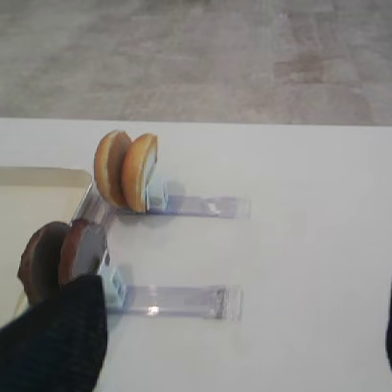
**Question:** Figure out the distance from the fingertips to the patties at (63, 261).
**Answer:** around 32.7 cm

